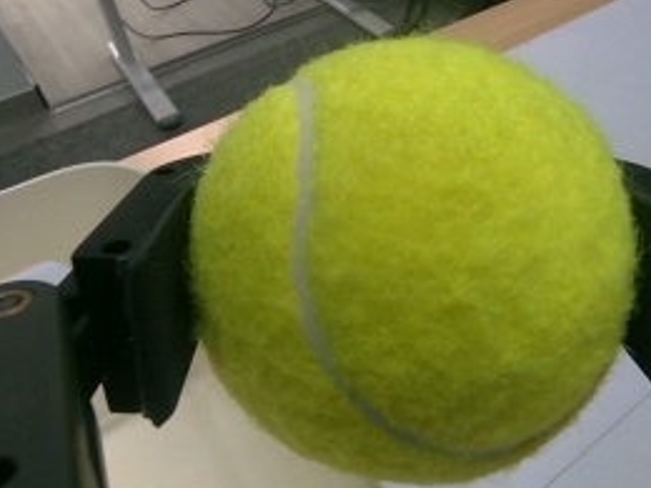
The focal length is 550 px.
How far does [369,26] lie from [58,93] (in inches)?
40.32

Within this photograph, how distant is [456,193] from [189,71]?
1.883 m

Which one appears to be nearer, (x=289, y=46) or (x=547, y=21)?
(x=547, y=21)

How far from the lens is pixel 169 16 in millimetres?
2044

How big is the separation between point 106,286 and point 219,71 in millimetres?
1826

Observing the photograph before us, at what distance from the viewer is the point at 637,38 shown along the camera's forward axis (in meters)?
0.526

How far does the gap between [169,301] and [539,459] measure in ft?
0.823

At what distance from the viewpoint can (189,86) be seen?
1733 mm

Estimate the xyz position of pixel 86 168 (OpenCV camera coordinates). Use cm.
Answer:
(-9.4, -3.0, 22.1)

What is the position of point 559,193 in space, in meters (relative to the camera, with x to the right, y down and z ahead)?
(0.023, -0.005, 0.053)

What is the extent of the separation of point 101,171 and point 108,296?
0.527ft

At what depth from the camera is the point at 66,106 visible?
1.688m

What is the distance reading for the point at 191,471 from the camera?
0.927 feet

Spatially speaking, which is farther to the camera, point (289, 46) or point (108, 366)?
point (289, 46)

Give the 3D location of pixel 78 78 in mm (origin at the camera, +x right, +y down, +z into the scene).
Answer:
(-787, -530, 1789)

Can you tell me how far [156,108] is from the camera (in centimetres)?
158.7

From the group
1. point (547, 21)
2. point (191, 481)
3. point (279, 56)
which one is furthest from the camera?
point (279, 56)

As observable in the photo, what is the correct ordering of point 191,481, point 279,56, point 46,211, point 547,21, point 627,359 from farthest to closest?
point 279,56, point 547,21, point 627,359, point 191,481, point 46,211

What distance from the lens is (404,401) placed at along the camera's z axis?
5.5 cm

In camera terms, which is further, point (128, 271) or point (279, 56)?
point (279, 56)

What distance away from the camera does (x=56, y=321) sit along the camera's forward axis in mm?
73

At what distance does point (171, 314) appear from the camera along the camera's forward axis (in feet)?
0.276

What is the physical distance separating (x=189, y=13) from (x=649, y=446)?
6.992ft
